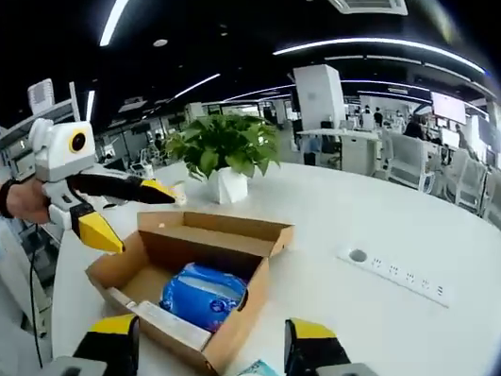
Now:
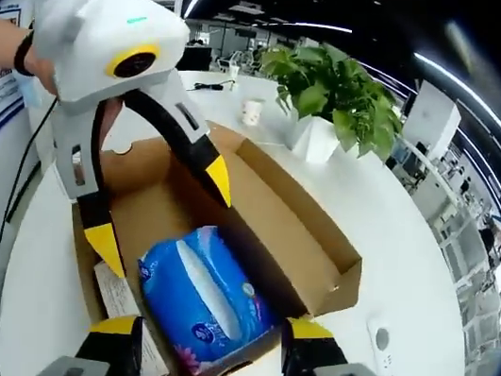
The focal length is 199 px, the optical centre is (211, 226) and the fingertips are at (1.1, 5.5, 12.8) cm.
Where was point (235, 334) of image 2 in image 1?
[235, 295]
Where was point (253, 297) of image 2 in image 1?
[233, 276]
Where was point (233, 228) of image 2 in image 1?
[202, 255]
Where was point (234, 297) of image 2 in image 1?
[223, 280]
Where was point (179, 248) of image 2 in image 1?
[179, 279]
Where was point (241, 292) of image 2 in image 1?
[225, 277]
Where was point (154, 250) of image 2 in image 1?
[165, 288]
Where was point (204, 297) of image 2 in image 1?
[208, 289]
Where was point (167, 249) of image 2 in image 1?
[172, 284]
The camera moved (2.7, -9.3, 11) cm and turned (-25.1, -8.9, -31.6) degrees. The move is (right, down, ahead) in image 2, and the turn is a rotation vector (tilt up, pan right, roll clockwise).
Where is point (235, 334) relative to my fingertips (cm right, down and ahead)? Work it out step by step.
Match in image 1: (235, 295)
Lens distortion: significant, but it mostly cancels in the depth
Corrected for the turn = (235, 295) rotated by (25.1, 8.9, 31.6) degrees = (248, 220)
Disparity in y = 220 − 334 = -114 px
Pixels from centre = 220 − 226 = -6 px
Depth = (focal length × move down − pixels from centre × move ahead) / disparity = (199 × (-9.3) − (-6) × 11) / (-114) = (-1850.7 − (-66)) / (-114) = -1784.7 / (-114) = 15.7 cm
Right of the camera ≈ 2.1 cm
Down from the camera ≈ 9.6 cm
From the fingertips = (right, down, depth) − fingertips = (2.1, 9.6, 15.7) − (1.1, 5.5, 12.8) = (1.0, 4.1, 2.9) cm
Would closing now pinch that exact spot? no
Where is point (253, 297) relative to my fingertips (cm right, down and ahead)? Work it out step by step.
Match in image 1: (233, 276)
Lens distortion: small
Corrected for the turn = (233, 276) rotated by (25.1, 8.9, 31.6) degrees = (257, 204)
Disparity in y = 204 − 297 = -93 px
Pixels from centre = 204 − 226 = -22 px
Depth = (focal length × move down − pixels from centre × move ahead) / disparity = (199 × (-9.3) − (-22) × 11) / (-93) = (-1850.7 − (-242)) / (-93) = -1608.7 / (-93) = 17.3 cm
Right of the camera ≈ 3.9 cm
Down from the camera ≈ 6.5 cm
From the fingertips = (right, down, depth) − fingertips = (3.9, 6.5, 17.3) − (1.1, 5.5, 12.8) = (2.8, 1.0, 4.5) cm
Would closing now pinch that exact spot? no
